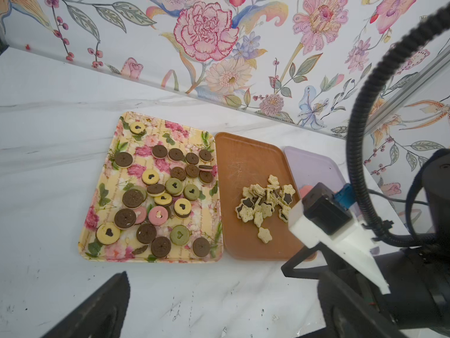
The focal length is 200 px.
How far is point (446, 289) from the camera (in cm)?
14.7
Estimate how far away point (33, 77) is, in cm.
40.3
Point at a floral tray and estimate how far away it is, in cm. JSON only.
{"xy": [115, 251], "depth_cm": 28.9}
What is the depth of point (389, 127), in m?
0.79
